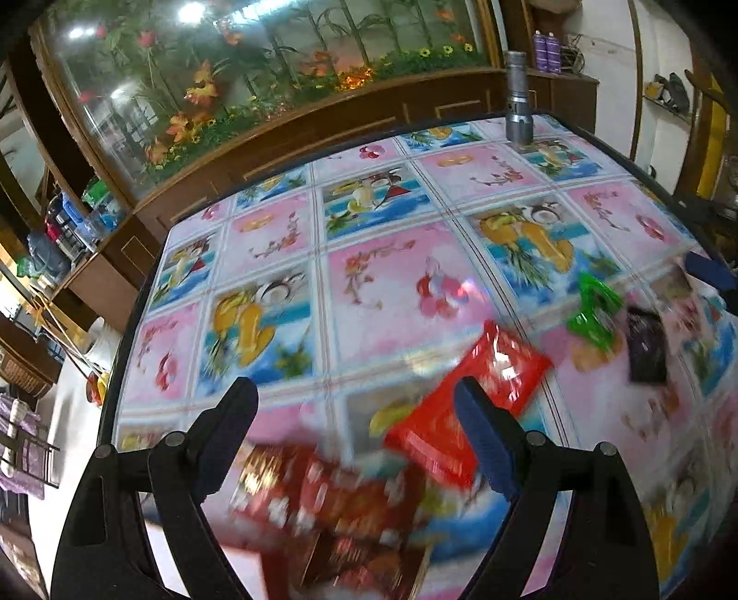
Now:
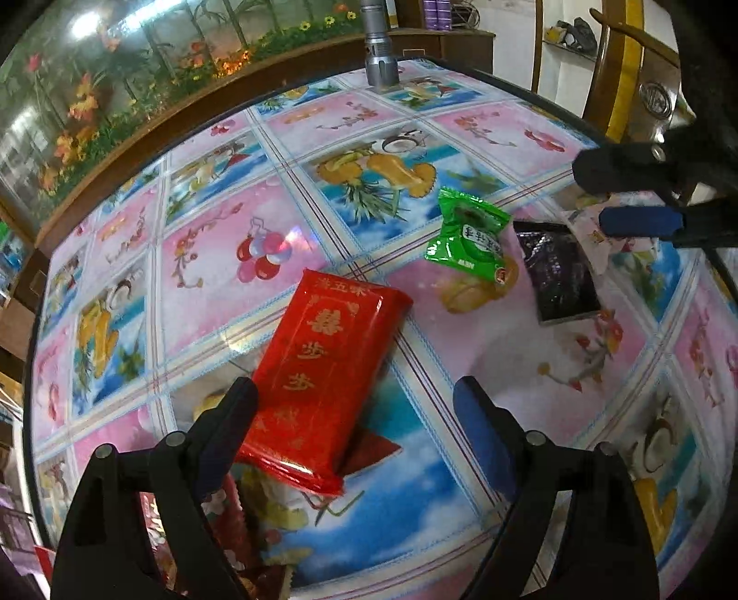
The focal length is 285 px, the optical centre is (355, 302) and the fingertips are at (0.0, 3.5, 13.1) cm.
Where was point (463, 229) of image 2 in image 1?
[595, 310]
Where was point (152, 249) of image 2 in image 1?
[315, 259]
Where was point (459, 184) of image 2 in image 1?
[589, 265]
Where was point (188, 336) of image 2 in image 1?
[367, 351]
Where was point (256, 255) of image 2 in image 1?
[436, 295]
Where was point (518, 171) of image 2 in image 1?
[629, 257]
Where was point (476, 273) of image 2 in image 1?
[598, 344]
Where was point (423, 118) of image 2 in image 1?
[559, 190]
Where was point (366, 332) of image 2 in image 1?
[529, 380]
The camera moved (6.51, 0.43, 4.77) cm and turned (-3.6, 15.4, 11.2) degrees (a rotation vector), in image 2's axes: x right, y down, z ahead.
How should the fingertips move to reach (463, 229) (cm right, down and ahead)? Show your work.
Match in image 1: (595, 310)
Lens distortion: too large to triangulate
Depth by eye ≈ 13.5 cm
Right of the camera ≈ 5.5 cm
Down from the camera ≈ -3.7 cm
Offset = (right, down, depth) - fingertips = (5.5, -3.7, 13.5) - (0.0, 3.5, 13.1) = (5.5, -7.2, 0.4) cm
Between the fingers? no
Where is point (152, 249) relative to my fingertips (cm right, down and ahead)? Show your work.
Match in image 1: (315, 259)
Lens distortion: too large to triangulate
Depth by eye ≈ 21.4 cm
Right of the camera ≈ -19.0 cm
Down from the camera ≈ -5.0 cm
Offset = (right, down, depth) - fingertips = (-19.0, -5.0, 21.4) - (0.0, 3.5, 13.1) = (-19.0, -8.5, 8.3) cm
Between the fingers? no
